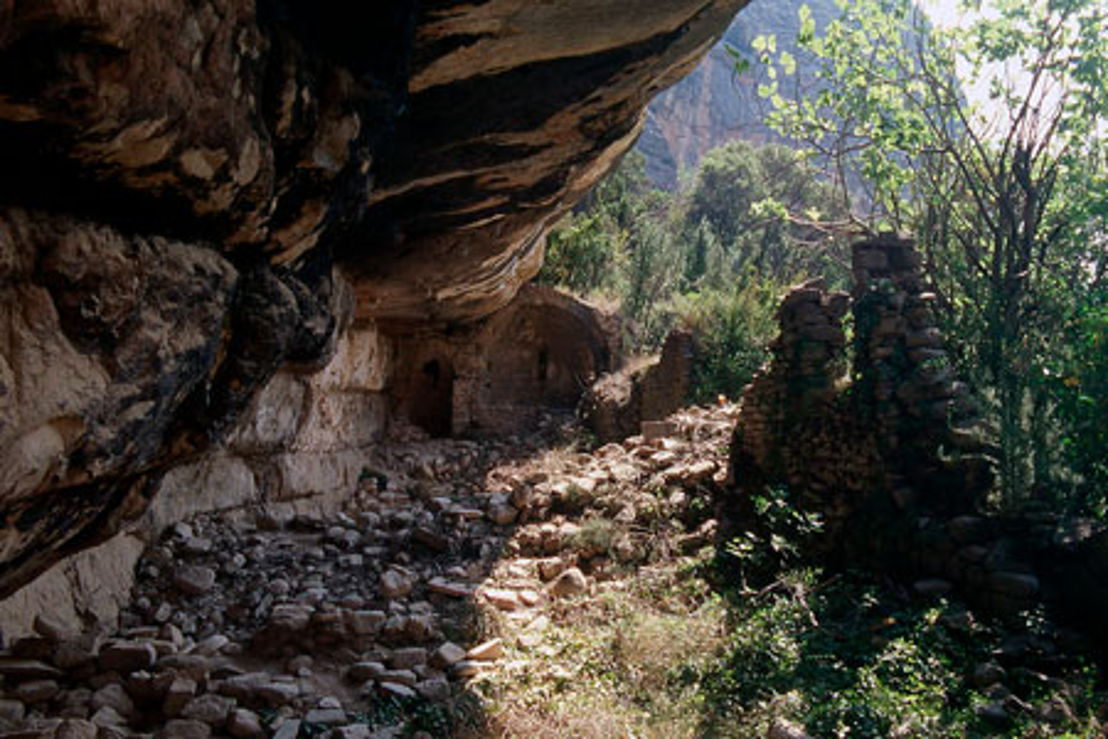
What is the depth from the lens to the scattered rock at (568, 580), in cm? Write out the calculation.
Edge pixels: (550, 584), (588, 584)
True size across the view ≈ 26.3 cm
Size in the image = 588 - 550 = 38 px
Focal length ≈ 730 px
Distance from the camera = focal length * true size / size in the image = 730 * 26.3 / 38 = 505.2 cm
